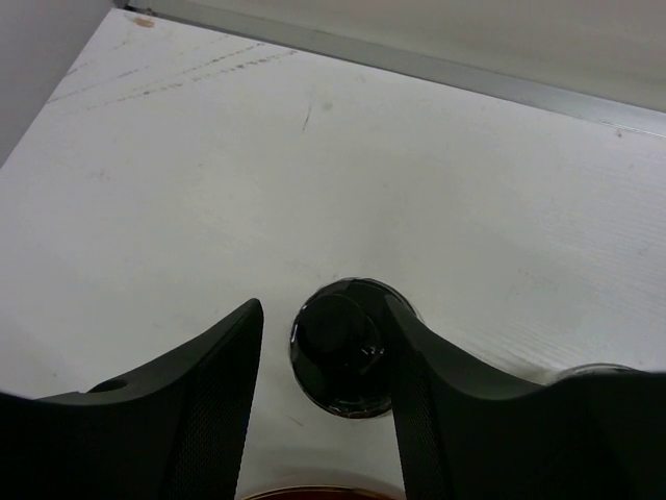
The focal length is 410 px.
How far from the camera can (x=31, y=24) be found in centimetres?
45.2

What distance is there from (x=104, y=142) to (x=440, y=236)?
0.325m

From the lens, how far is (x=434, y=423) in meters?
0.074

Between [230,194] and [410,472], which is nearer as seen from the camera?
[410,472]

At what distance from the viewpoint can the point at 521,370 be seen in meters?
0.248

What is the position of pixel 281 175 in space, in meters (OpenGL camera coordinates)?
(-0.043, 0.063, -0.329)

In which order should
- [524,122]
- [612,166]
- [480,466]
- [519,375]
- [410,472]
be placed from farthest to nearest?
[524,122] > [612,166] > [519,375] > [410,472] > [480,466]

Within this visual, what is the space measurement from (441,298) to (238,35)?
314 millimetres

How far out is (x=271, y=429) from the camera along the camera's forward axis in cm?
27.2

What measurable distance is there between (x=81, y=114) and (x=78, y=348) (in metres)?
0.235

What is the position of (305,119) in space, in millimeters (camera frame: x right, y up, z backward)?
(-24, 112, -340)

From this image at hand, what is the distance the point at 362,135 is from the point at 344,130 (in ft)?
0.052

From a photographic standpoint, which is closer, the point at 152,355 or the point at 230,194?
the point at 152,355

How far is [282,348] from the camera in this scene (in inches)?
11.29

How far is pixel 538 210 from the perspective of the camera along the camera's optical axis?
0.274 meters

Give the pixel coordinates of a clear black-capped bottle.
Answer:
(343, 345)

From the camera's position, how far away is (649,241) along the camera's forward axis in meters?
0.252

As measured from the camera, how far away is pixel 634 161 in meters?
0.269
